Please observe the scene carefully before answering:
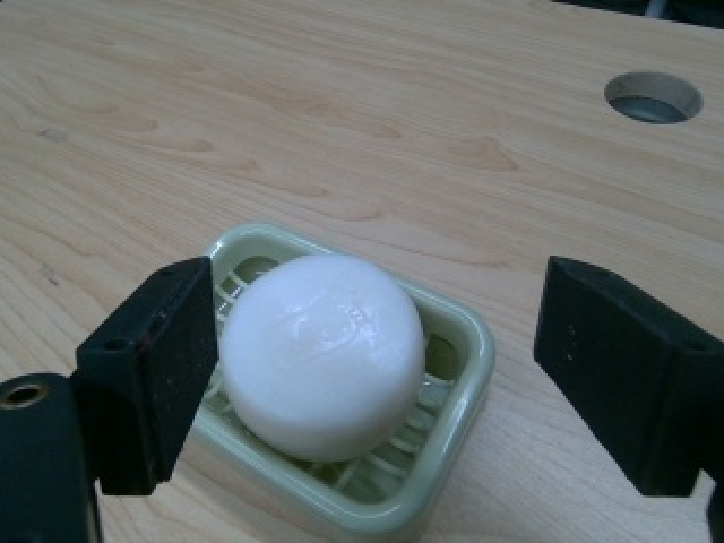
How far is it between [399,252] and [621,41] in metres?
0.222

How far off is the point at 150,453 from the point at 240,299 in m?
0.096

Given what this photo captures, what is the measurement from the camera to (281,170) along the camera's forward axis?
27.6 cm

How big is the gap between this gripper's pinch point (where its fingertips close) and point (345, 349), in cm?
4.0

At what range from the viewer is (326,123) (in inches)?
11.71

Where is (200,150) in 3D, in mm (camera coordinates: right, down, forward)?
(-98, -73, 293)

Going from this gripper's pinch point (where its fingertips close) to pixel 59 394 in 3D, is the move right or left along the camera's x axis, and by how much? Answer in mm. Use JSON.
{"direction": "left", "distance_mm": 42}

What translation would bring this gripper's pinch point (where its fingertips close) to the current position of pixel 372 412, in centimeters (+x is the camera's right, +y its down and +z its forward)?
(0.0, 3.4, 3.0)

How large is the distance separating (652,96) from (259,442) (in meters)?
0.308

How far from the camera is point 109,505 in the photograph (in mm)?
175

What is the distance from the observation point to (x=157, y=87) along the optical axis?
0.338m

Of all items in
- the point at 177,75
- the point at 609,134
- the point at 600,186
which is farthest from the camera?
the point at 177,75

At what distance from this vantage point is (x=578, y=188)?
250mm

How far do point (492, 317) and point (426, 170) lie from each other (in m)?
0.095

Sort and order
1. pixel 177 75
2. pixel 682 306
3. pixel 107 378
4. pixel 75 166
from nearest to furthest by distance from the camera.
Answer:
pixel 107 378 → pixel 682 306 → pixel 75 166 → pixel 177 75

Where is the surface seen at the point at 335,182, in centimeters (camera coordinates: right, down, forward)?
(-1.4, -4.8, 26.7)

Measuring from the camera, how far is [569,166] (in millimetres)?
260

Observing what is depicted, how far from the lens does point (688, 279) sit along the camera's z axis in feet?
0.705

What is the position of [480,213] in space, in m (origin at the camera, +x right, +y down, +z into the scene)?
(0.058, -0.028, 0.245)

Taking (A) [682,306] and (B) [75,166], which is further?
(B) [75,166]

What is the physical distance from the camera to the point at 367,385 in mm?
143

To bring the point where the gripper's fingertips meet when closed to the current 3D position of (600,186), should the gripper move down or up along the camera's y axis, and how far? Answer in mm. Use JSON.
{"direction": "up", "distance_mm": 49}

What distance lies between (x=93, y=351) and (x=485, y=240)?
19.6cm

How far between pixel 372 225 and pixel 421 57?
151 millimetres

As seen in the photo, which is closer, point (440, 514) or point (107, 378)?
point (107, 378)

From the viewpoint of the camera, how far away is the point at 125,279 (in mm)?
238

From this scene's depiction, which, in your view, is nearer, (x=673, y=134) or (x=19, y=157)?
(x=673, y=134)
